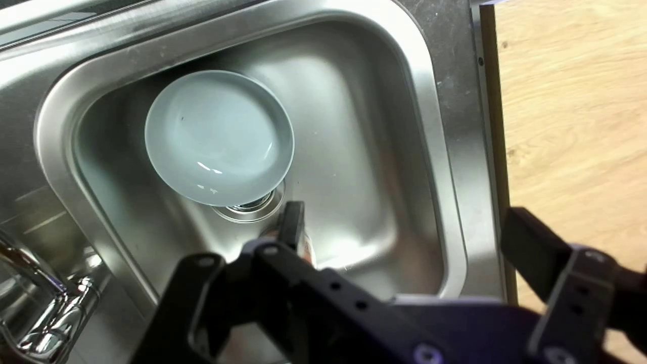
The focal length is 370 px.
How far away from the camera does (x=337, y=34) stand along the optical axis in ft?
1.611

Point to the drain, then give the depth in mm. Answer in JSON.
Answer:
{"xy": [268, 208], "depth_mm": 573}

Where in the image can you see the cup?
[308, 248]

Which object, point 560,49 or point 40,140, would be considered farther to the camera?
point 560,49

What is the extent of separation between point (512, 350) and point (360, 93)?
477mm

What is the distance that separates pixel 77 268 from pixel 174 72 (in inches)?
10.57

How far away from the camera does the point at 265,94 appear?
0.506m

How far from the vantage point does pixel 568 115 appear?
523 mm

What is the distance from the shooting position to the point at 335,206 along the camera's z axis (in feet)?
1.925

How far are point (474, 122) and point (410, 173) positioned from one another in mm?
121

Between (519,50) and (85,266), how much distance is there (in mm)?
607

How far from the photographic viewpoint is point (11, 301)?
0.387m

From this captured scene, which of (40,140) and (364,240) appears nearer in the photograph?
(40,140)

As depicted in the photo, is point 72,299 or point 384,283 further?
point 384,283

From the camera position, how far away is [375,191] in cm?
58.9

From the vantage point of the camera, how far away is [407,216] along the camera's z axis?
589 millimetres

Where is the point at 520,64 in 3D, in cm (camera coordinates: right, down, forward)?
(25.5, -15.6, 48.7)

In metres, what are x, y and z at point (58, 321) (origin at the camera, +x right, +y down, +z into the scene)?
(-0.282, 0.146, 0.391)

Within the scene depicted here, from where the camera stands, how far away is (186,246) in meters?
0.577
